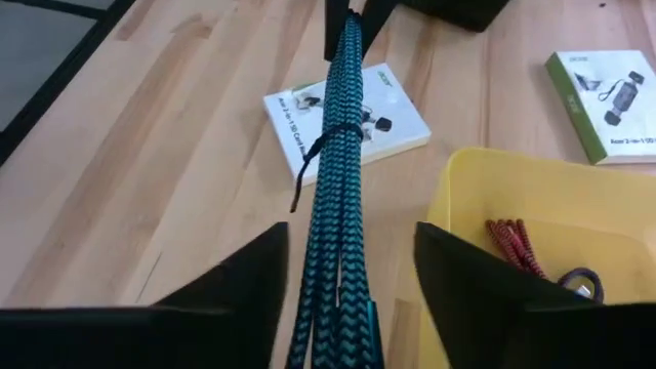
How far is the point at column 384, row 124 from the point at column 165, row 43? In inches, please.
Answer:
9.0
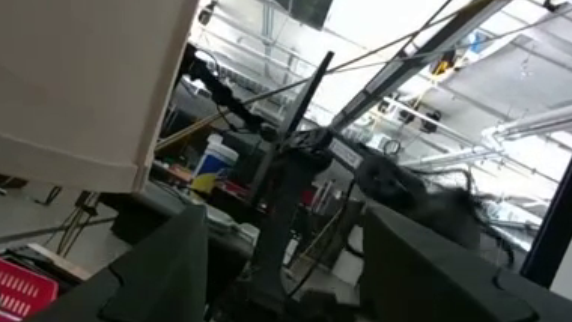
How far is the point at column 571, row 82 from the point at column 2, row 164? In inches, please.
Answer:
175.1
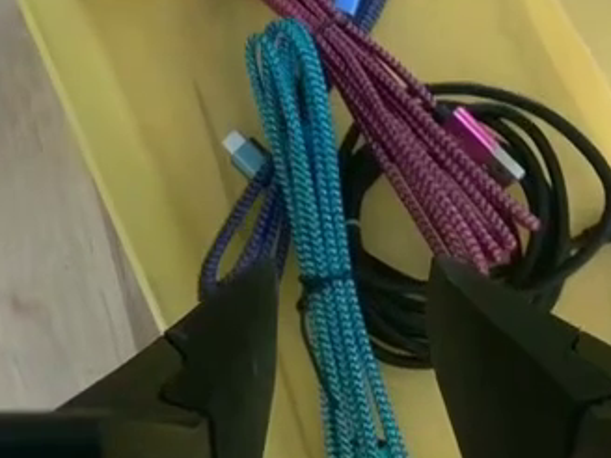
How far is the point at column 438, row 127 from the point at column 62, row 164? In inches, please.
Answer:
5.1
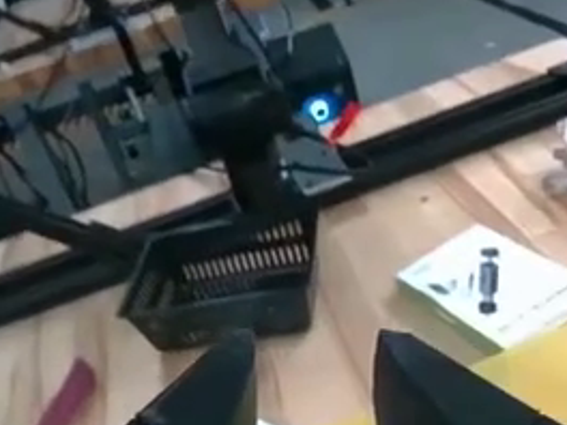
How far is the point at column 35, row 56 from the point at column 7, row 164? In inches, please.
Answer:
10.0
